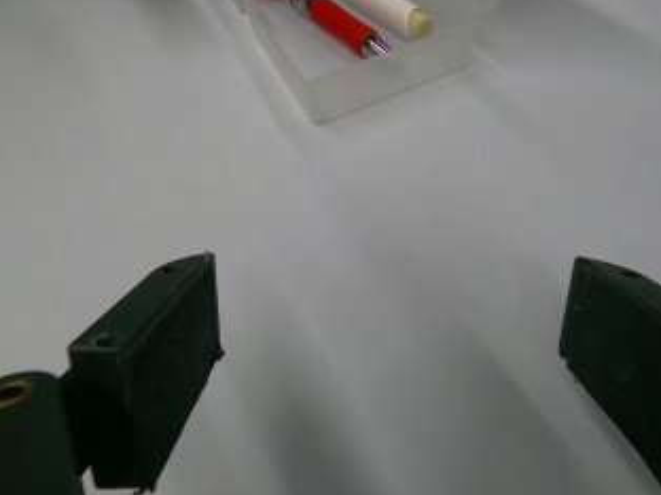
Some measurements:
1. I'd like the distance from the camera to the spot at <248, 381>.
Maybe 0.122 m.
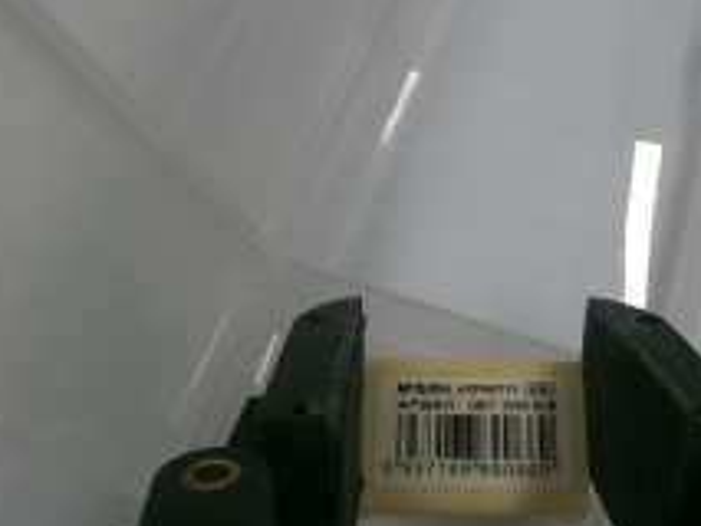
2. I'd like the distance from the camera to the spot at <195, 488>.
Maybe 0.067 m.
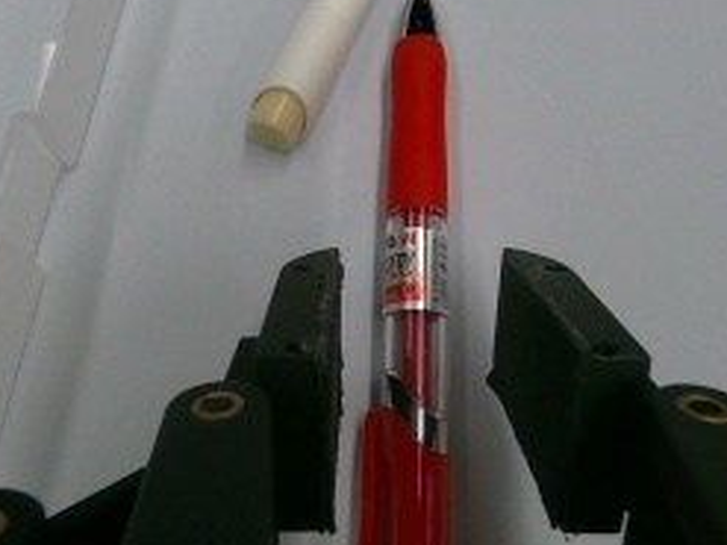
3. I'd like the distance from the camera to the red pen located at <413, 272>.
Maybe 0.113 m.
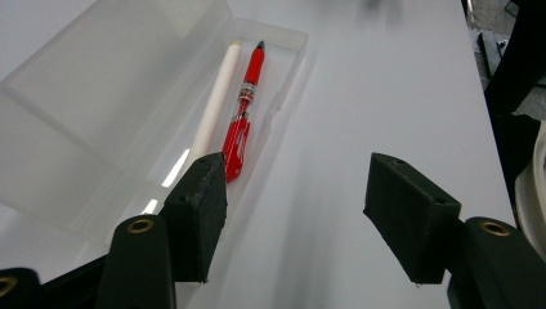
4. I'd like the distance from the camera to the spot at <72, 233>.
Maybe 0.173 m.
